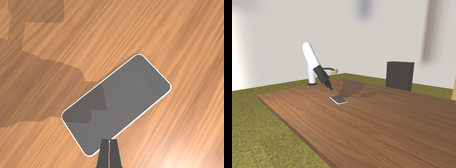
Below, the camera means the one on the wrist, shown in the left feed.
Out of the phone at (114, 103) and the spot at (144, 17), closest to the camera is the phone at (114, 103).
Seen from the camera, the spot at (36, 159) lies at a depth of 18.3 cm.
The direct distance between the phone at (114, 103) and the spot at (18, 160) works out to 16.6 cm.
Along the camera's viewing axis, the spot at (18, 160) is 18.5 cm out.
Measured in 3D, the distance from the spot at (96, 87) to the spot at (36, 159) is 13.7 cm.
Between the spot at (96, 87) and the spot at (183, 5), the object deeper in the scene is the spot at (183, 5).
The z-distance from the camera to the spot at (223, 131) is 17.0 cm.
Judging by eye, the spot at (178, 121) is 17.8 cm from the camera.
